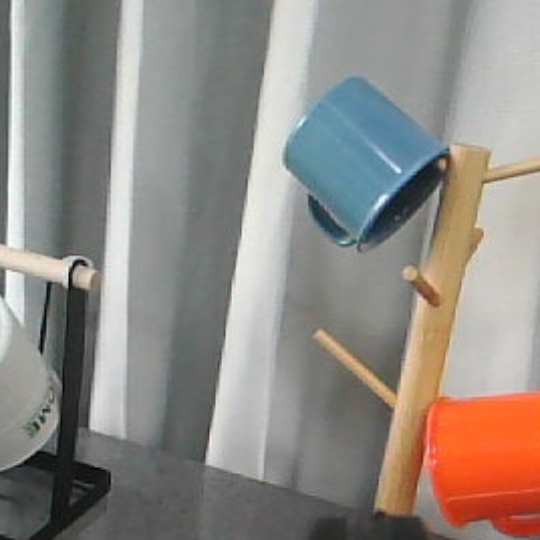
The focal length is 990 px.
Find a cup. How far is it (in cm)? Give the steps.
Pixel: (365, 162)
Edge pixels: (309, 112), (411, 215)
Size in the image = √((411 − 309)² + (215 − 112)²) = 145 px
Real size ≈ 8.0 cm
Distance = focal length × real size / size in the image = 990 × 8.0 / 145 = 54.6 cm
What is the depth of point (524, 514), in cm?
55.6
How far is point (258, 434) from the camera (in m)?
0.75
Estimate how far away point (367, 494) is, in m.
0.75
